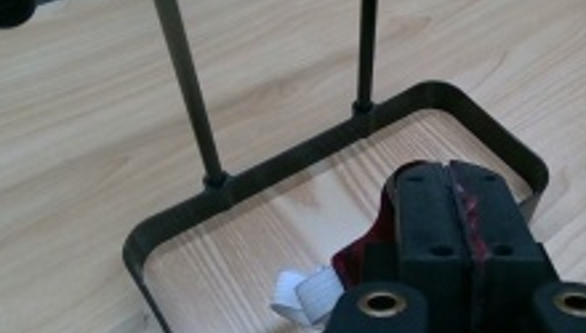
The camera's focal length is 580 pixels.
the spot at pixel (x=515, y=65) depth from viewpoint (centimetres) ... 38.0
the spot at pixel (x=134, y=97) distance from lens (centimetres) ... 38.3
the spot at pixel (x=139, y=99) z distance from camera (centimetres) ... 38.2
